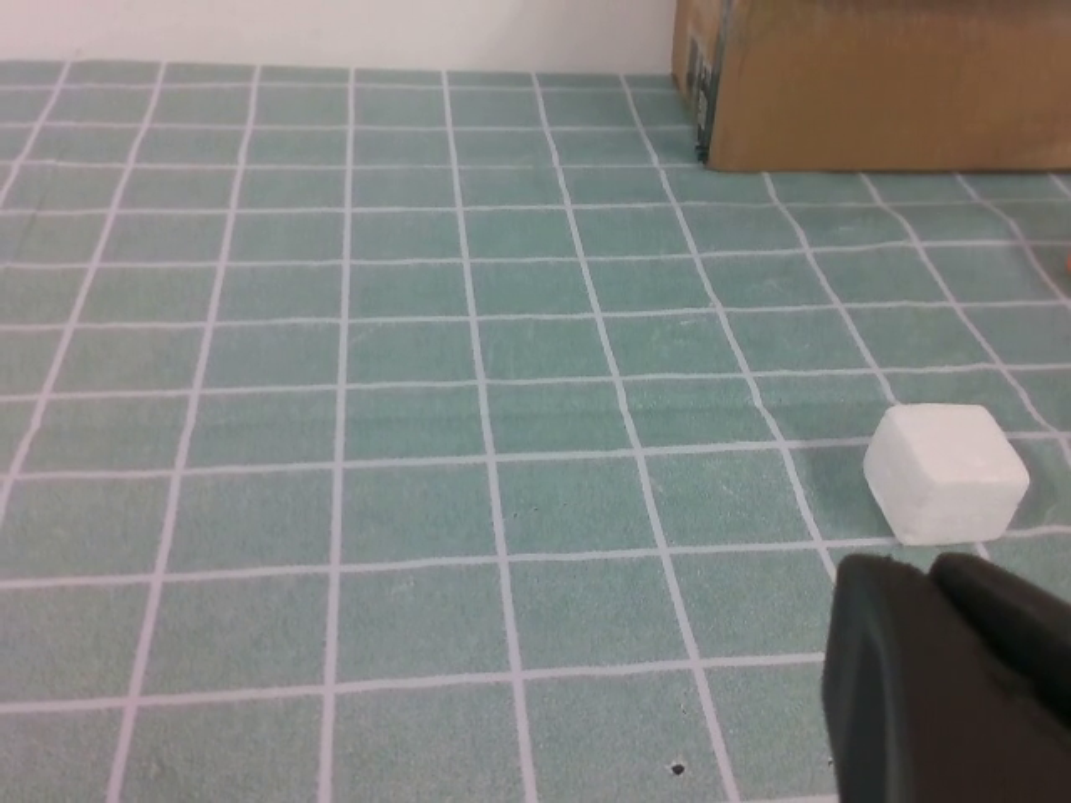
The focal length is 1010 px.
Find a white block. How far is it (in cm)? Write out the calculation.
Pixel: (946, 474)
Endpoints: (942, 403), (950, 544)
Size in the image = √((950 − 942)² + (544 − 403)²) = 141 px
True size ≈ 4.3 cm
Distance = focal length × true size / size in the image = 1010 × 4.3 / 141 = 30.8 cm
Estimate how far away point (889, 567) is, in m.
0.11
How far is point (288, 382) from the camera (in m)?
0.35
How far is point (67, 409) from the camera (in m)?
0.34
